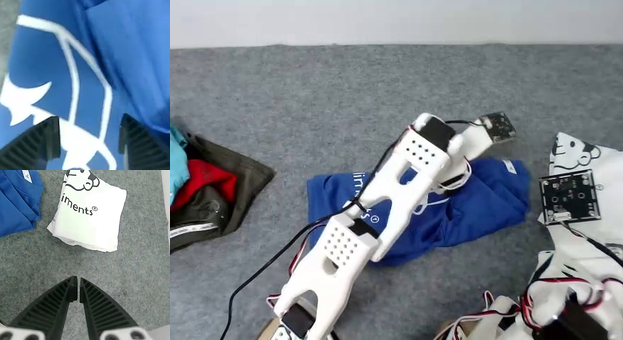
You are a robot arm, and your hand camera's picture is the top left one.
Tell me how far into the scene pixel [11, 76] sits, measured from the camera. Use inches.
6.4in
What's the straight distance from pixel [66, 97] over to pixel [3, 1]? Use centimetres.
6.9cm
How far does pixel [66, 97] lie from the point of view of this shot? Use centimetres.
16.5cm
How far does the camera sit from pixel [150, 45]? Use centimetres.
14.3cm
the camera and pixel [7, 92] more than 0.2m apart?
no
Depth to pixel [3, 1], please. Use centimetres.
15.6cm
